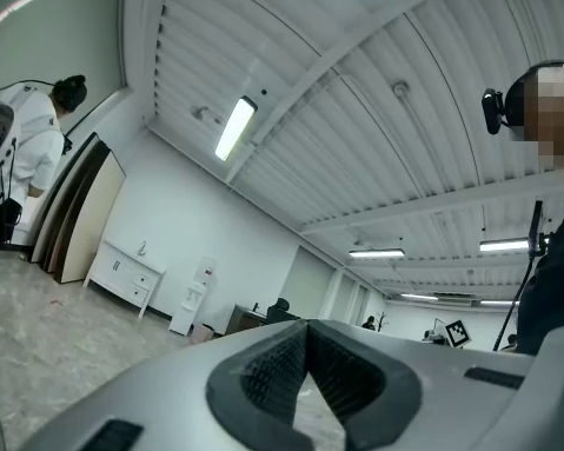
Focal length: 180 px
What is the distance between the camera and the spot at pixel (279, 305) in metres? 2.76 meters
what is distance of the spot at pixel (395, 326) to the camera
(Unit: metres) 4.55 meters
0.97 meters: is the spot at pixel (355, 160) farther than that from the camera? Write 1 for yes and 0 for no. 1
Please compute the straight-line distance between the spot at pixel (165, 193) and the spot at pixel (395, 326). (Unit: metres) 7.06 meters
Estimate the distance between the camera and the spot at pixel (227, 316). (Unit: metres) 3.25 meters
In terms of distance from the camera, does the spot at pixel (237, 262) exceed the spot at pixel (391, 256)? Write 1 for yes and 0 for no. 1
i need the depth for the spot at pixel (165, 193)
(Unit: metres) 3.03 meters
